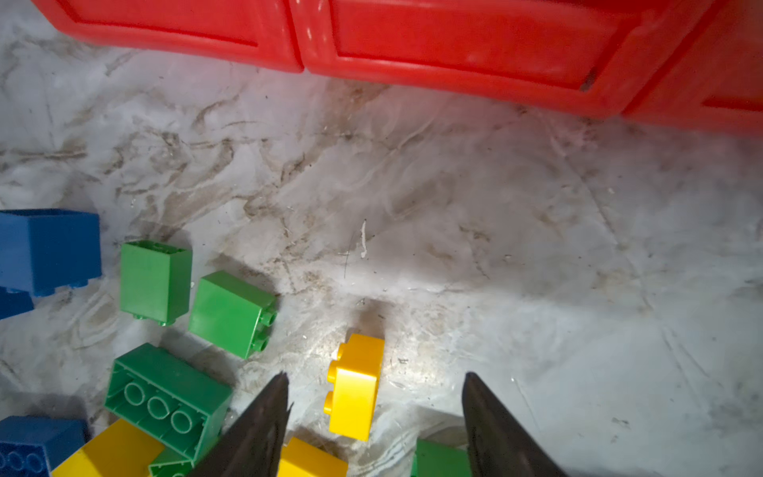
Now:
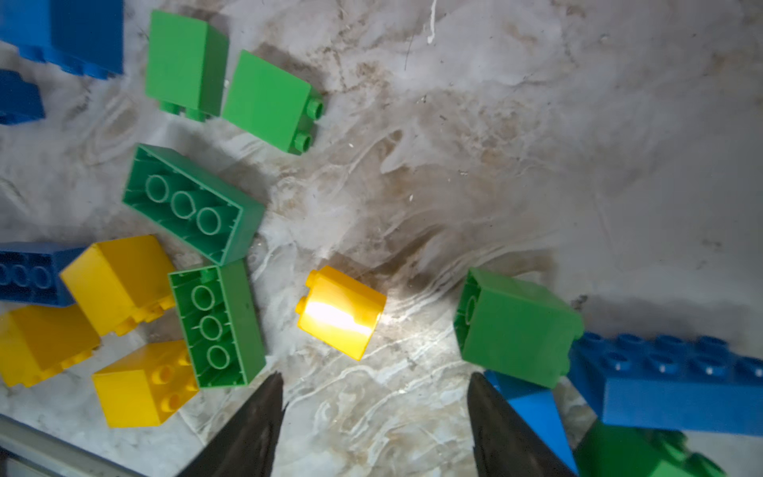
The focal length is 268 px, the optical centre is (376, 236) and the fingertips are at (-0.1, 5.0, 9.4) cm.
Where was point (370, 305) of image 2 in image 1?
out of view
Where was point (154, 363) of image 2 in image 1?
out of view
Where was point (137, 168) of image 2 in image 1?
[115, 377]
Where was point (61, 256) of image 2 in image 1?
[52, 446]
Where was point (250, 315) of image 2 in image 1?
out of view
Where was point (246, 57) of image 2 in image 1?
[207, 285]
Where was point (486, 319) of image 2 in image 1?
out of view
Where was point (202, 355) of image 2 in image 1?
out of view
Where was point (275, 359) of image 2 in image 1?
out of view
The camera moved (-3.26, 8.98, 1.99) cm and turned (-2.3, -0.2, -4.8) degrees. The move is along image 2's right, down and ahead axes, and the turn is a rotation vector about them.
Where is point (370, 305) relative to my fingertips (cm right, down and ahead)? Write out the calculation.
In image 1: out of view, so can't triangulate
Depth by eye ≈ 13.4 cm
Right of the camera ≈ -0.3 cm
Down from the camera ≈ 3.3 cm
Offset = (right, down, depth) - fingertips = (-0.3, 3.3, 13.4) - (-0.1, 5.0, 9.4) = (-0.2, -1.7, 4.0) cm
Between the fingers? no
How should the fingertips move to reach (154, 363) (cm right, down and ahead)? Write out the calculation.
In image 1: out of view, so can't triangulate
Depth by eye ≈ 15.2 cm
Right of the camera ≈ -12.6 cm
Down from the camera ≈ 6.8 cm
Offset = (right, down, depth) - fingertips = (-12.6, 6.8, 15.2) - (-0.1, 5.0, 9.4) = (-12.5, 1.8, 5.8) cm
Between the fingers? no
